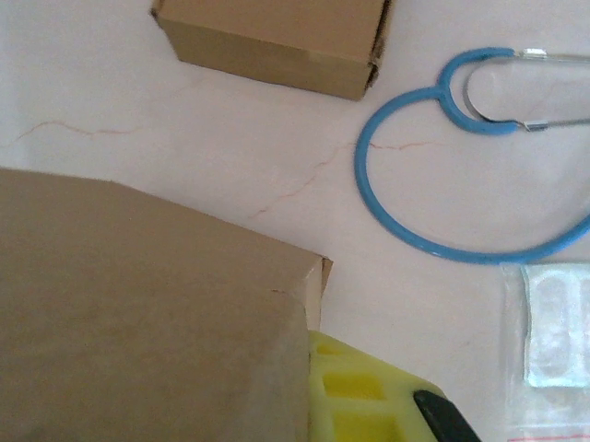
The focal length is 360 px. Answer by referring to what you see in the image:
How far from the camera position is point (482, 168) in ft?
0.905

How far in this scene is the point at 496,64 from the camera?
0.924ft

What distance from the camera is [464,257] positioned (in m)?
0.266

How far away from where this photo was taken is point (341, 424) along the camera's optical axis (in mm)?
59

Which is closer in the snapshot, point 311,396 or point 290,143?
point 311,396

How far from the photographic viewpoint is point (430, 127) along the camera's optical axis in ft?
0.916

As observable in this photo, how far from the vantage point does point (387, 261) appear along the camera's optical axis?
272 mm

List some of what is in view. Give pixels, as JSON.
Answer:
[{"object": "clear packet", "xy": [553, 331]}]

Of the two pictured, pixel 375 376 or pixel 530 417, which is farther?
pixel 530 417

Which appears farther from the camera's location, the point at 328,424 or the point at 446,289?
the point at 446,289

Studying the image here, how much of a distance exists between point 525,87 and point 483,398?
0.238 metres

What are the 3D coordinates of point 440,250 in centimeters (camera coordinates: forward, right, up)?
(26.7, 10.8, -2.1)

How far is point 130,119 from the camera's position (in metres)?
0.285

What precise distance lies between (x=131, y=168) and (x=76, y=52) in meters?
0.108

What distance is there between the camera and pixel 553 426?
0.259 m

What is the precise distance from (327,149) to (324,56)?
6.9cm

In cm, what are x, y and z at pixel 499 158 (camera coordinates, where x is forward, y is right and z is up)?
(27.6, 15.8, 4.8)

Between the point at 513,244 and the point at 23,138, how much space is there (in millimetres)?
390
